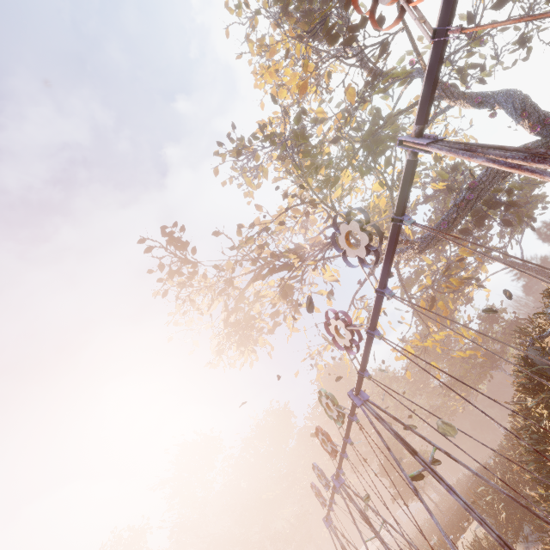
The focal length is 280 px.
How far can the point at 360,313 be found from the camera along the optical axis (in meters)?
24.9

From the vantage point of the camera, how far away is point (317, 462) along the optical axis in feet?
183

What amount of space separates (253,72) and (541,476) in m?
35.2

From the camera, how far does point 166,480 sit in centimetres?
6103

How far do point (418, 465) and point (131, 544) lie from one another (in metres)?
52.2

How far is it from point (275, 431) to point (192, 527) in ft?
79.9

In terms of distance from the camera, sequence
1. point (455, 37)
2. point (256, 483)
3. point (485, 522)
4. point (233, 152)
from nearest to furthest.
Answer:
point (455, 37), point (485, 522), point (233, 152), point (256, 483)

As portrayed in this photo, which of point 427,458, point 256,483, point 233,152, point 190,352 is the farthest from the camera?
point 256,483

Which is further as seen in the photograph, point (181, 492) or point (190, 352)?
point (181, 492)

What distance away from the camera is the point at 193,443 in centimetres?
6275

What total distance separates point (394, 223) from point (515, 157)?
1558 millimetres

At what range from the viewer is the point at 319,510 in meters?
72.1

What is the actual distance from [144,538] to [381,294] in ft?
242

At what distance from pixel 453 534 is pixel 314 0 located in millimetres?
40282

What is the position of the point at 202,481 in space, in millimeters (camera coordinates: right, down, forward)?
(-16859, 47983, 63844)

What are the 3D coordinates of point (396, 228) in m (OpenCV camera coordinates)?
(1.85, -0.71, 4.19)

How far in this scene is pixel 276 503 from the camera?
173 feet

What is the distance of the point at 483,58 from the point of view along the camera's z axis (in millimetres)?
23734

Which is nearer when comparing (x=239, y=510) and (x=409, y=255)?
(x=409, y=255)

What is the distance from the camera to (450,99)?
16.8 m

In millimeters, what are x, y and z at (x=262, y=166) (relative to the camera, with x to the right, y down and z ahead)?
(-677, -5908, 14945)

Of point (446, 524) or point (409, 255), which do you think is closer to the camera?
point (409, 255)

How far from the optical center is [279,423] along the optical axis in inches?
2761
